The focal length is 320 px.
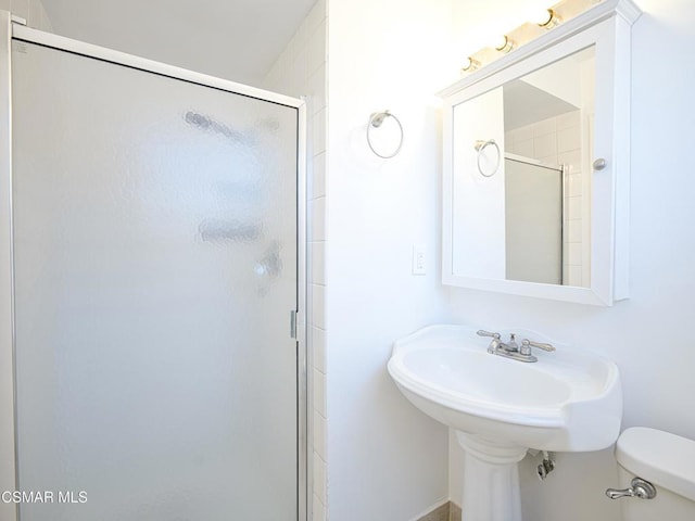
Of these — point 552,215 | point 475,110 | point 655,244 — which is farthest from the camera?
point 475,110

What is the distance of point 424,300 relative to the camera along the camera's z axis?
144cm

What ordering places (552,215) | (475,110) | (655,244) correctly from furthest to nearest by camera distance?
(475,110)
(552,215)
(655,244)

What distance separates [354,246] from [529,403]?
0.80 metres

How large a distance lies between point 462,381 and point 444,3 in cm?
168

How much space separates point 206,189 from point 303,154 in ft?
1.29

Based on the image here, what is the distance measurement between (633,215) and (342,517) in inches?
56.1

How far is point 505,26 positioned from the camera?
129 cm

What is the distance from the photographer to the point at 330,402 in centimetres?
120

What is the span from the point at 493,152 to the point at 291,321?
1.06 meters

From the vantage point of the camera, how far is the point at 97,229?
93cm

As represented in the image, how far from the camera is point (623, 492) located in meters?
0.77

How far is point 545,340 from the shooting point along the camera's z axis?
1144mm

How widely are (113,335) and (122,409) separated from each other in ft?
0.76

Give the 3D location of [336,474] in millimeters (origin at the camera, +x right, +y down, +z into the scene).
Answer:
(-43, 805, 1202)

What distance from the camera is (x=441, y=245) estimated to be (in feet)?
4.81

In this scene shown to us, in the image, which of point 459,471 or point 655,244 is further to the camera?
point 459,471

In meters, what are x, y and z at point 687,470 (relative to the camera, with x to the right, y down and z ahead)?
(0.75, 0.47, 0.71)

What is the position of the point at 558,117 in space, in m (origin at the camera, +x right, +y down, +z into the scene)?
(0.70, -0.48, 1.07)

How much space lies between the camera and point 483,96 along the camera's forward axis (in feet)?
4.20

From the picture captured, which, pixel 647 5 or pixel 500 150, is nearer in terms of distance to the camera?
pixel 647 5

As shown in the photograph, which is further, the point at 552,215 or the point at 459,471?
the point at 459,471

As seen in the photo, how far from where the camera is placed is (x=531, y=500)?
122 cm
